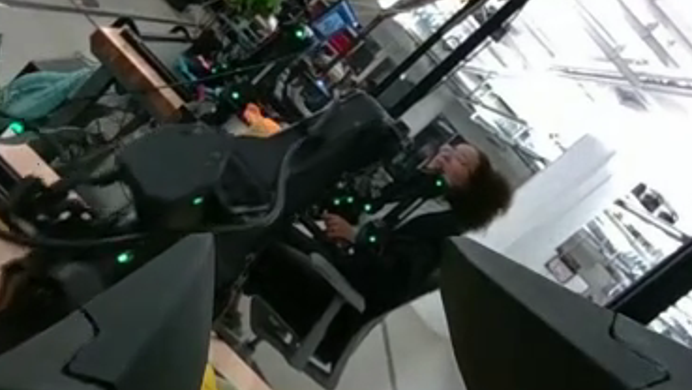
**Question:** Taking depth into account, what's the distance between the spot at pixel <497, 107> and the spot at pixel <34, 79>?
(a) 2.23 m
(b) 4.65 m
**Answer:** b

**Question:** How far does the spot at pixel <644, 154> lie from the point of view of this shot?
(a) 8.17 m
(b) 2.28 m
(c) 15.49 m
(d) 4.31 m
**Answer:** d

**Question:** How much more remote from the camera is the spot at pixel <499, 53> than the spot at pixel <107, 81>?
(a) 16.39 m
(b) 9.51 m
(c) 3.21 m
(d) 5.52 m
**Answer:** c

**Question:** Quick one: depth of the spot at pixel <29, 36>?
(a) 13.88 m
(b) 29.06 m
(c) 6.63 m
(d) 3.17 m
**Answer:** d

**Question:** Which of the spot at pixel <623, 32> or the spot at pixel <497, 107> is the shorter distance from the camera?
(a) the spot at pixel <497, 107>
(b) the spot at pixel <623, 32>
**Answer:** b

